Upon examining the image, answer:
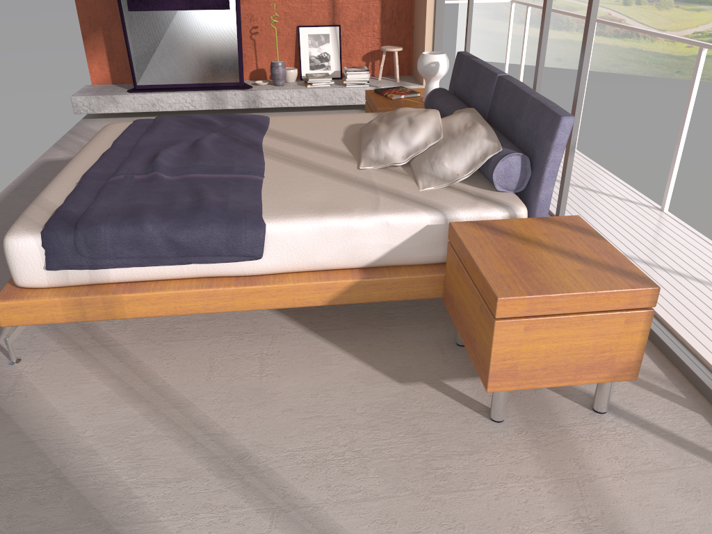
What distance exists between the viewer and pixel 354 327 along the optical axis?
288 cm

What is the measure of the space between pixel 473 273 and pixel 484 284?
14 centimetres

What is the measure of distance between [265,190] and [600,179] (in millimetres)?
2686

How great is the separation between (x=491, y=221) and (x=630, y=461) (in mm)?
1031

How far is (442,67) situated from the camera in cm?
427

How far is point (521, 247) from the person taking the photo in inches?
91.5

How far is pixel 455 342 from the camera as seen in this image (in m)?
2.76

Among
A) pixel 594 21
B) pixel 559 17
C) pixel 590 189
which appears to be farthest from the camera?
pixel 559 17

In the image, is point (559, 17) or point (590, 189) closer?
point (590, 189)

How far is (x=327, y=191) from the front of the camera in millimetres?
2857

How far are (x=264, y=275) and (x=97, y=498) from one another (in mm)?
1082

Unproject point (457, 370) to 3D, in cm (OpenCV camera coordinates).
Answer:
(43, 43, 258)

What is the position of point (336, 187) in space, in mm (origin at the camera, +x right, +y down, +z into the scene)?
(-93, -375, 2904)

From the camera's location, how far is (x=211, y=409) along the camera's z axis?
7.78 ft

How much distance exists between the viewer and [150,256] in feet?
8.27

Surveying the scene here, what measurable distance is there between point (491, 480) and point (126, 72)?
19.9 feet

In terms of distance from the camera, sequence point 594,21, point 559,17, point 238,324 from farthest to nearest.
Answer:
point 559,17
point 594,21
point 238,324

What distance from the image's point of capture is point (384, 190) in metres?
2.87

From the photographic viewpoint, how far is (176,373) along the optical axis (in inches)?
101

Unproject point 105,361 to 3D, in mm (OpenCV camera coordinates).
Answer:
(-1079, 405, 2654)

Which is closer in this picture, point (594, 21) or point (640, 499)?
point (640, 499)

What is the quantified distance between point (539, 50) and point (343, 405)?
2580mm

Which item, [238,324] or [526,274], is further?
[238,324]
